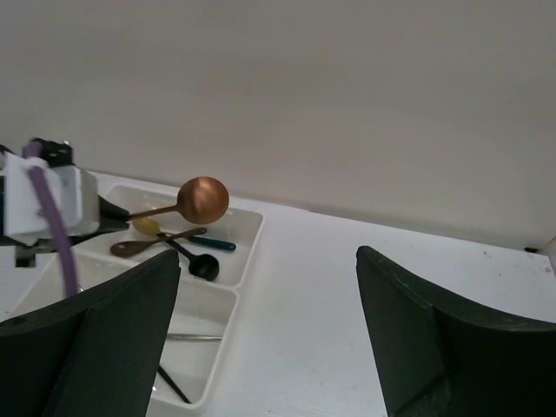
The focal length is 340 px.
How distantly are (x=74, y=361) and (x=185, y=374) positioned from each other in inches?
16.98

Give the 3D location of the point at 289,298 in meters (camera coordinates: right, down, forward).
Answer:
(0.016, 0.137, 0.539)

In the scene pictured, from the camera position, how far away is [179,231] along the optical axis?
2.007ft

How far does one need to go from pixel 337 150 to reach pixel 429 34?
0.207m

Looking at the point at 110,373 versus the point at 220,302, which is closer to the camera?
the point at 110,373

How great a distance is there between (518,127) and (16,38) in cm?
74.3

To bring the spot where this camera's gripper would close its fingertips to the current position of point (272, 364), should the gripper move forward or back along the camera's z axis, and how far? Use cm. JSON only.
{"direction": "forward", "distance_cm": 32.2}

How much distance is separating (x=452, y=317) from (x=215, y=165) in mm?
594

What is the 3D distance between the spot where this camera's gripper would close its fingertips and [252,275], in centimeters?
42.6

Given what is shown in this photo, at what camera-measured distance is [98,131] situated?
63.4 centimetres

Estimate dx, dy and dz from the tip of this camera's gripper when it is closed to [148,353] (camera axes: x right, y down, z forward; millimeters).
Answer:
(-38, 27, -37)

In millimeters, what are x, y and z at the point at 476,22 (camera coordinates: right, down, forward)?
(220, -211, 379)

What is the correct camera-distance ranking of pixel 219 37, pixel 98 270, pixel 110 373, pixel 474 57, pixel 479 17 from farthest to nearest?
1. pixel 98 270
2. pixel 219 37
3. pixel 474 57
4. pixel 479 17
5. pixel 110 373

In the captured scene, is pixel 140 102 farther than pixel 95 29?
Yes

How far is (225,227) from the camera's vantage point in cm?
57.5

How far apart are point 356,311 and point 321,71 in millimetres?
354

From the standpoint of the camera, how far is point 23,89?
596mm

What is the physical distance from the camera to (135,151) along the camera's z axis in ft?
2.141

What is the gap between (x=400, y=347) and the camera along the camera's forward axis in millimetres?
95

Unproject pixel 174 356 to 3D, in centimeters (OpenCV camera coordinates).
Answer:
(-14.5, 20.0, 46.8)

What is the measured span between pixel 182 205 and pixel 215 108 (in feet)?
0.811

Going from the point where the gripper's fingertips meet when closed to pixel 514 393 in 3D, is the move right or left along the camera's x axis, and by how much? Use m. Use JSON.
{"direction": "right", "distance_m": 0.042}

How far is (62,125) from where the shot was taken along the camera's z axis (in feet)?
2.109

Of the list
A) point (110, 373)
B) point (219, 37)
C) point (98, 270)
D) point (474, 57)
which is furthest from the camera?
point (98, 270)

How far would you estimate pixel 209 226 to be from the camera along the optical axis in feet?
1.921

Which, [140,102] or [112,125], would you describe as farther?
[112,125]

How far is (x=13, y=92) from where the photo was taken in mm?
607
